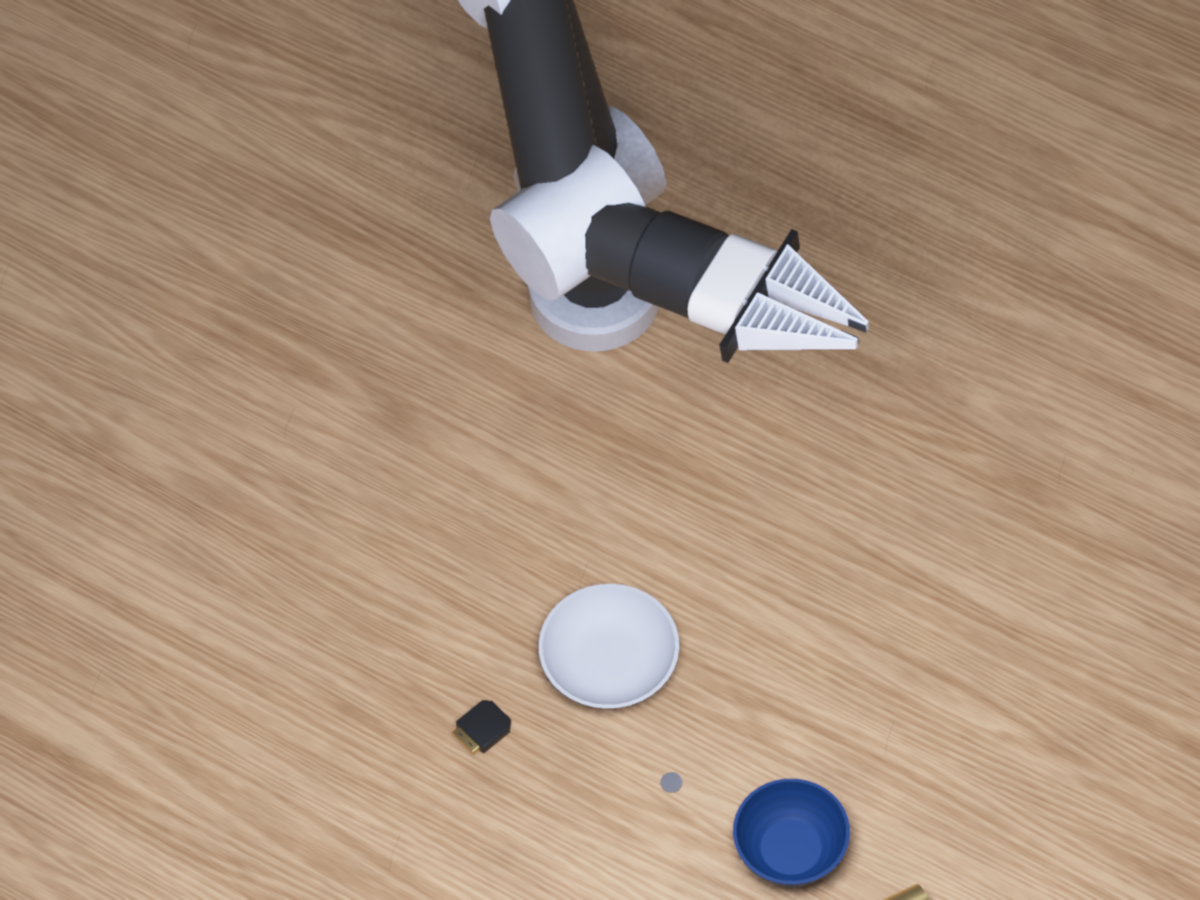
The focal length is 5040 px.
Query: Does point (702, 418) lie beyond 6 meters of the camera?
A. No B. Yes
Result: A
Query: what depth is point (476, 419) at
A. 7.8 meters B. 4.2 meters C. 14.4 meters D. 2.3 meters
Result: B
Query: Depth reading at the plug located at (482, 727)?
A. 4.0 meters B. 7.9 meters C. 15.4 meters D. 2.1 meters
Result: A
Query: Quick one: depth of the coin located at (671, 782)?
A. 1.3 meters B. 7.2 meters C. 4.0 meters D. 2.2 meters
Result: C
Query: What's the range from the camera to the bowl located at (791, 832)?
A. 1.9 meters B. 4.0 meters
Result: B
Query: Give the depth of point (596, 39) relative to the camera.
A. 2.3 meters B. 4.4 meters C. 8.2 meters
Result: B
